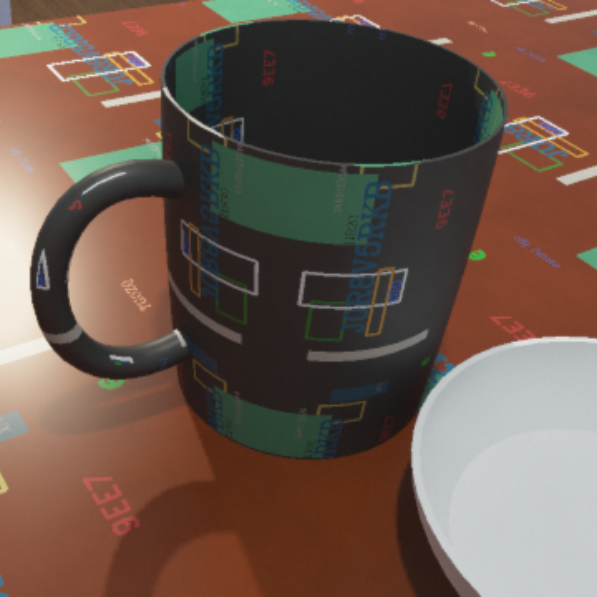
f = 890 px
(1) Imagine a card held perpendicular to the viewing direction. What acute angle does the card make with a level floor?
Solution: roughly 53 deg
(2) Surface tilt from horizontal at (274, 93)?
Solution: roughly 89 deg
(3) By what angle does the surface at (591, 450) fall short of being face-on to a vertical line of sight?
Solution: roughly 0 deg
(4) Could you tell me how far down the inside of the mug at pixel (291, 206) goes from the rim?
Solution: roughly 102 millimeters
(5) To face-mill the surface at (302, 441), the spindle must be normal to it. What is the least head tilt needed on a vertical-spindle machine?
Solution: roughly 85 deg
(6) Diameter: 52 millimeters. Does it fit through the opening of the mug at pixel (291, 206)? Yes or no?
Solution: yes
